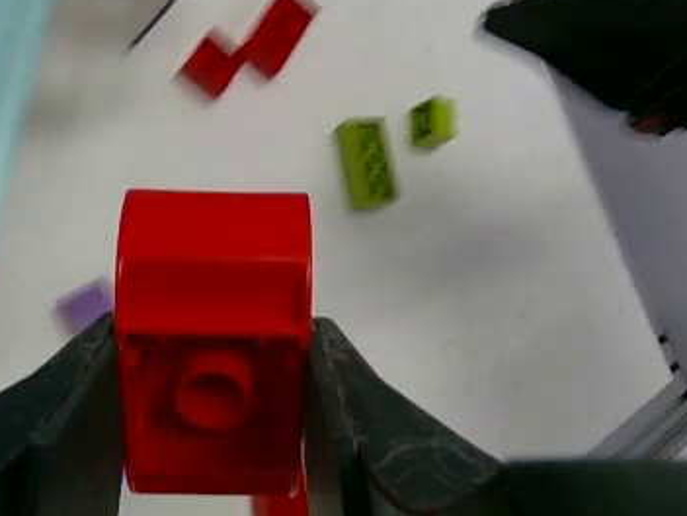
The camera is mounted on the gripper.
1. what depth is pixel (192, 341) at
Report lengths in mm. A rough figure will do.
127
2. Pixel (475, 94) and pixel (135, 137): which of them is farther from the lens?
pixel (475, 94)
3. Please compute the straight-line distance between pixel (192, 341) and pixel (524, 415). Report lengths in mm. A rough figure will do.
552
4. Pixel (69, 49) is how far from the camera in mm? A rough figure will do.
469
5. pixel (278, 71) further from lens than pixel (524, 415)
no
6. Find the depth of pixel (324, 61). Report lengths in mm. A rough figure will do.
587
